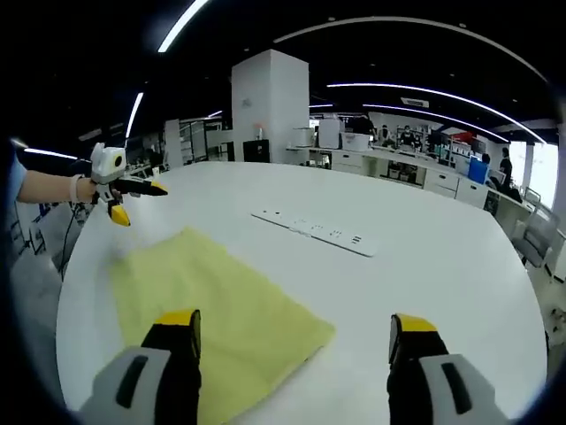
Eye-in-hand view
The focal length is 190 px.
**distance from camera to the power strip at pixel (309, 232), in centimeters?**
The depth is 36.0 centimeters.

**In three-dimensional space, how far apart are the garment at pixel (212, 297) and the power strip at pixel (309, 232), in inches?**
Somewhere around 8.5 inches.

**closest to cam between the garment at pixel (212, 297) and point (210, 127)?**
The garment at pixel (212, 297) is closer.

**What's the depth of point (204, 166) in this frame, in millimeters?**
1266 millimeters.

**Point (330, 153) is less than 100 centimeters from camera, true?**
No.

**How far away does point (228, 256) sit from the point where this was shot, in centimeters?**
It's about 29.0 centimeters away.

